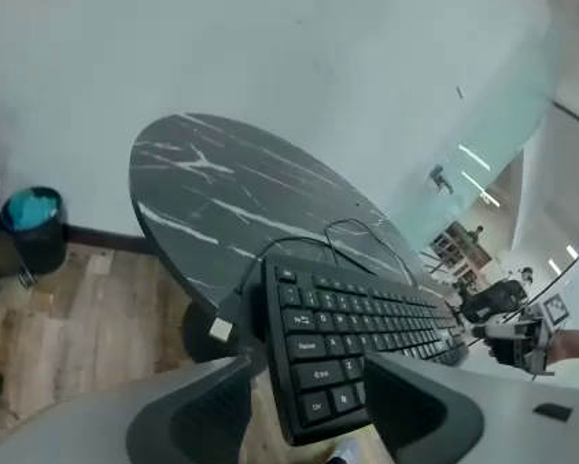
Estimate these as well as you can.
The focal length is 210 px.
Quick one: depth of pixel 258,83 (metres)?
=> 0.581 metres
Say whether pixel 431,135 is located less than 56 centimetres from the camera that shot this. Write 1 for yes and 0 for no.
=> 0
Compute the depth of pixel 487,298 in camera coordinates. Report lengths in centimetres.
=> 190.2 centimetres
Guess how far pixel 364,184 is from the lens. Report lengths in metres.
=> 0.971 metres
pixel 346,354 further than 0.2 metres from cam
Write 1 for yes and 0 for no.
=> 0
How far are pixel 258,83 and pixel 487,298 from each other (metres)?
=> 3.235 metres
